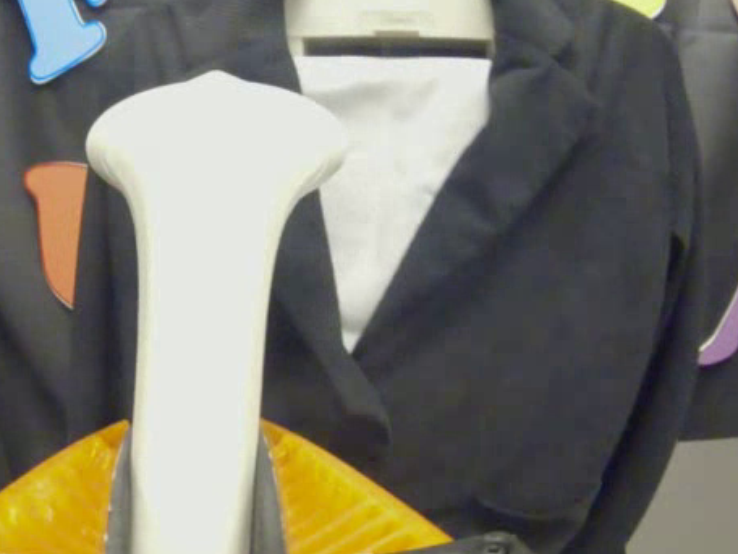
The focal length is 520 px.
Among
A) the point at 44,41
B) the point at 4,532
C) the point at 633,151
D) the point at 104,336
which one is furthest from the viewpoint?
the point at 44,41

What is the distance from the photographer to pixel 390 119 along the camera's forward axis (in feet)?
0.995

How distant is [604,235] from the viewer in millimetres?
290

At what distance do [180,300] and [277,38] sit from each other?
0.797ft

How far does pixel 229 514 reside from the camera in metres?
0.106

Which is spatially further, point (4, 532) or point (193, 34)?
point (193, 34)

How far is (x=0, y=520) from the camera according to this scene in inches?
2.95

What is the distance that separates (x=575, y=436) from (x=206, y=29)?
382mm

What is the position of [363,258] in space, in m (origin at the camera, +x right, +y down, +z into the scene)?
(-0.003, -0.013, 0.318)

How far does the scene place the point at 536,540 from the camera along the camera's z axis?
0.319 meters

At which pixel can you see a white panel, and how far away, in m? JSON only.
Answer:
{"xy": [397, 187], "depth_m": 0.308}

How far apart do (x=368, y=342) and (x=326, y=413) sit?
0.190 ft

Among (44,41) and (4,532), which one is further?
(44,41)

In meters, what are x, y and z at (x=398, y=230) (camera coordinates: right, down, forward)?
(0.018, -0.031, 0.310)

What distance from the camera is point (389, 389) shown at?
0.319 m

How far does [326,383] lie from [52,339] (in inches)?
25.97

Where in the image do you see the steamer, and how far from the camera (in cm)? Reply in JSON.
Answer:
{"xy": [203, 340], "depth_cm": 12.2}

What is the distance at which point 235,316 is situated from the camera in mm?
128

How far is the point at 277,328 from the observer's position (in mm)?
313
